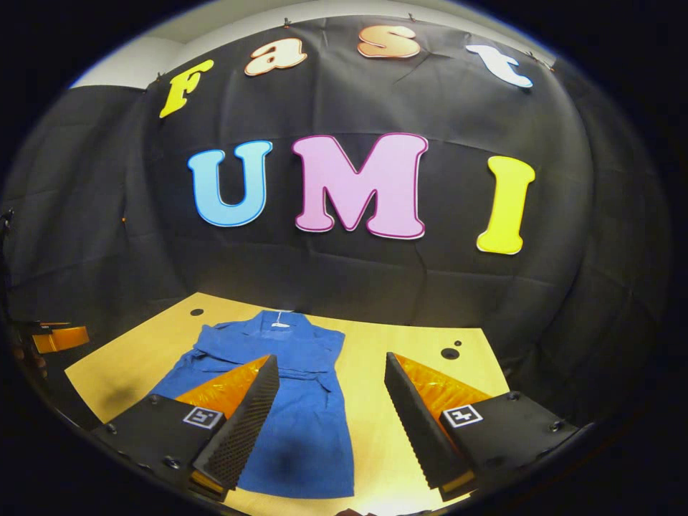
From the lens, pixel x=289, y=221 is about 26.5 inches away.
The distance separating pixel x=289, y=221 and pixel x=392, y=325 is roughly 20.0 inches.
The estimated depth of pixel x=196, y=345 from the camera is 19.7 inches.
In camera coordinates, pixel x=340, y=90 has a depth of 19.4 inches.
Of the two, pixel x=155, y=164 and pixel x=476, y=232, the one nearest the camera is pixel x=476, y=232.
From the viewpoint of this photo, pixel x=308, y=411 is 13.8 inches away.
